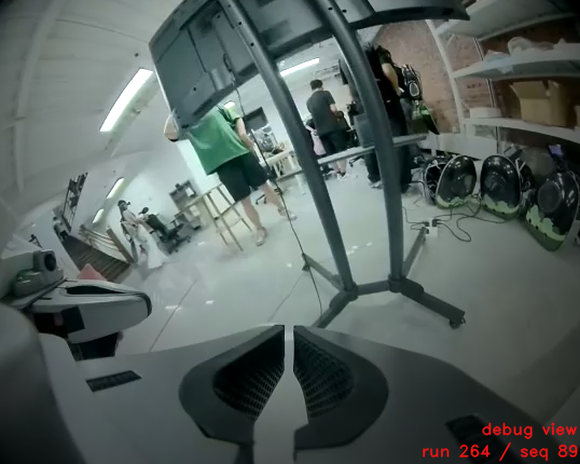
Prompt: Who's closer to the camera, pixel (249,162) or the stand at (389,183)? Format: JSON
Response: {"value": "stand at (389,183)"}

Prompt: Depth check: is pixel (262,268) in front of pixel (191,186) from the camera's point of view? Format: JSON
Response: {"value": true}

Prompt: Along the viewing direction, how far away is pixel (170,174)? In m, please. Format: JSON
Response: {"value_m": 3.64}

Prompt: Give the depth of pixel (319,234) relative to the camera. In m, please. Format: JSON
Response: {"value_m": 1.39}

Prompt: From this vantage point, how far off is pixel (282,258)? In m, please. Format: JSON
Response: {"value_m": 1.30}

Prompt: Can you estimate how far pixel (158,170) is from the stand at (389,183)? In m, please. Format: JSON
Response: {"value_m": 5.17}

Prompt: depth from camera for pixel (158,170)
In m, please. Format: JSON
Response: {"value_m": 3.57}

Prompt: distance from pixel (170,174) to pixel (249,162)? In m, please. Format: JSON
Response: {"value_m": 3.62}

